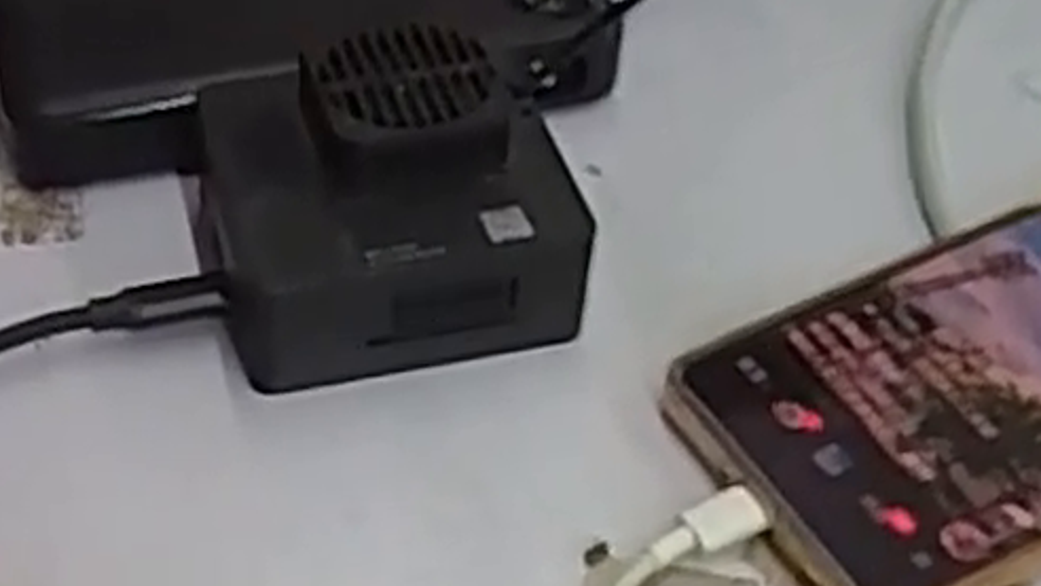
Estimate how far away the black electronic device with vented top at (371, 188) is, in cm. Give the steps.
Edges: (193, 224), (595, 224)
Physical span ≈ 8.9 cm
Apparent span = 595 - 193 = 402 px
Focal length ≈ 1560 px
Depth = focal length × physical span / apparent span = 1560 × 8.9 / 402 = 34.5 cm
